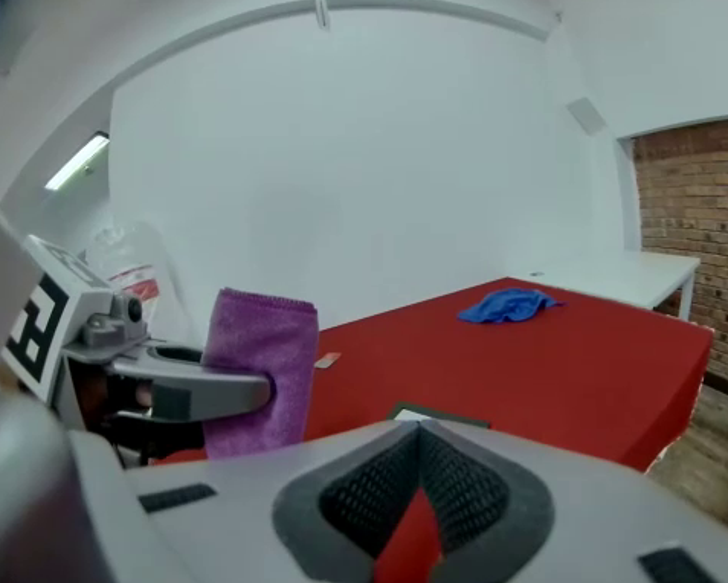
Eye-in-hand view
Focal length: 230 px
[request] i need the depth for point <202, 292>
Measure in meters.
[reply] 0.842 metres
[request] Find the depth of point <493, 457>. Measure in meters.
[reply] 0.058 metres
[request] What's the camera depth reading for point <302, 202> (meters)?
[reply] 0.818 metres
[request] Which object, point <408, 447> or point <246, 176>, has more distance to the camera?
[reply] point <246, 176>
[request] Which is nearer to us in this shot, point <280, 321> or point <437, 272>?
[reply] point <280, 321>
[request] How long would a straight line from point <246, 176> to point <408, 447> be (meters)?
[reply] 0.968 metres
